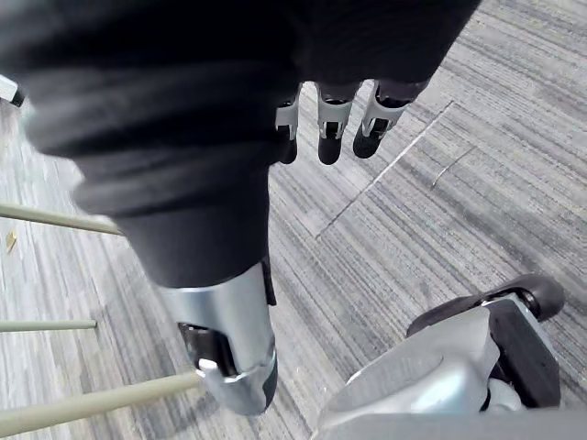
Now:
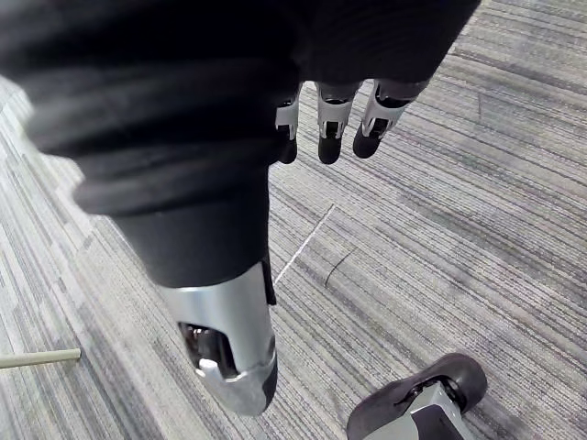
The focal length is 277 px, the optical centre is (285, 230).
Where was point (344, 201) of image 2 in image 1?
[467, 97]
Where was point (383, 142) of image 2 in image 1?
[525, 30]
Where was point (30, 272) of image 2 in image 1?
hidden
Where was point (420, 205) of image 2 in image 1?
[562, 101]
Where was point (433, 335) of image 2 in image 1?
[553, 239]
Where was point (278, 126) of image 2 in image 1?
on the gripper
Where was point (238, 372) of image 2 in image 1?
on the gripper
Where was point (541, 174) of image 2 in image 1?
out of view
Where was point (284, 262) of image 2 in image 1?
[386, 163]
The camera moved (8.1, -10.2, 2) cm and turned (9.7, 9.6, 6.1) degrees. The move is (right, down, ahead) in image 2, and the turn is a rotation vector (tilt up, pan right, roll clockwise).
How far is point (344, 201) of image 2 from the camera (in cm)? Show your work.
In image 1: (467, 97)
Lens distortion: small
With the camera's turn undone = (467, 97) rotated by (-9.7, -9.6, -6.1) degrees = (387, 146)
Parallax in y = 146 - 201 = -55 px
Pixels from centre = 146 - 230 = -84 px
Depth = (focal length * move down - pixels from centre * move ahead) / parallax = (277 * (-10.2) - (-84) * 2) / (-55) = (-2825.4 - (-168)) / (-55) = -2657.4 / (-55) = 48.3 cm
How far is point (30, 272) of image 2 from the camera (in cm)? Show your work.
In image 1: hidden, so can't triangulate
Estimated depth ~ 78.1 cm
